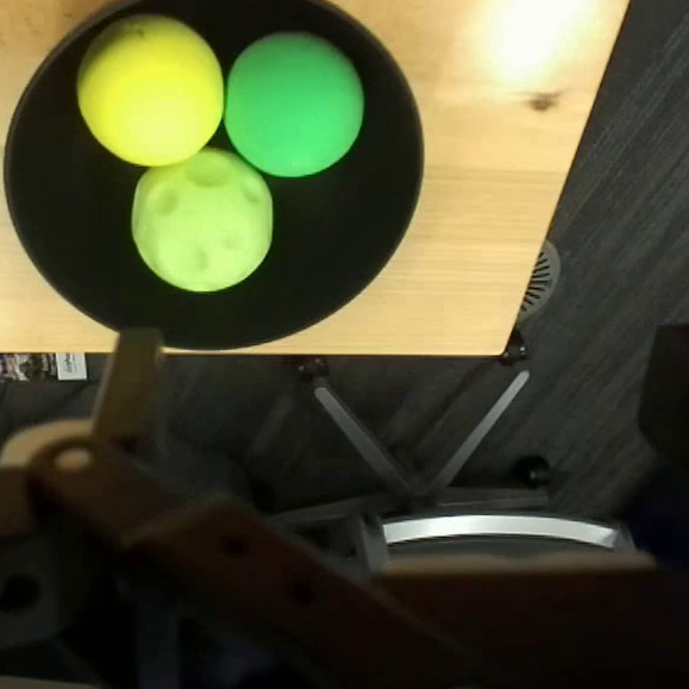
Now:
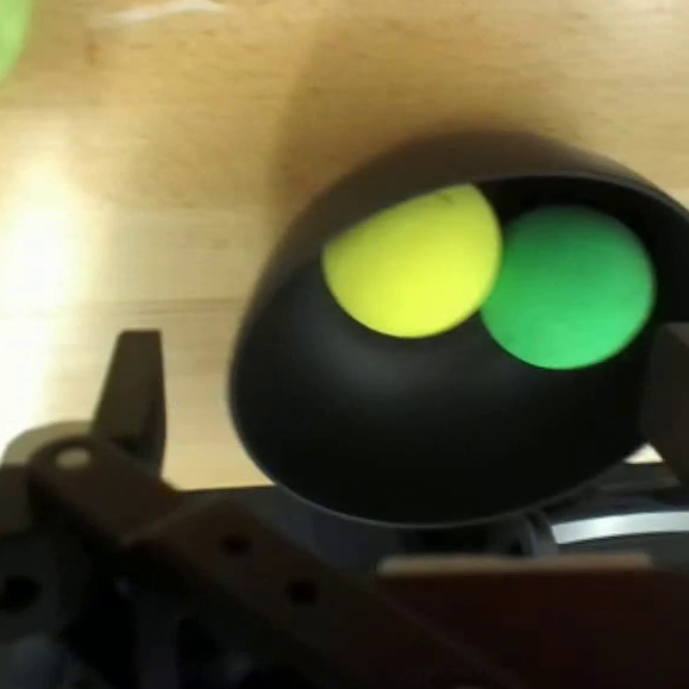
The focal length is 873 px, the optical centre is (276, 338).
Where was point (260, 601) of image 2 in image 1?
on the gripper
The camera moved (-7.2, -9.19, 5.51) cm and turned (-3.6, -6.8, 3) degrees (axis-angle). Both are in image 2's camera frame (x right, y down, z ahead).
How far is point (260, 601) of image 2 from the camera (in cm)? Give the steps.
Match in image 1: it moves with the camera, so can't triangulate
Estimated depth: about 8.0 cm
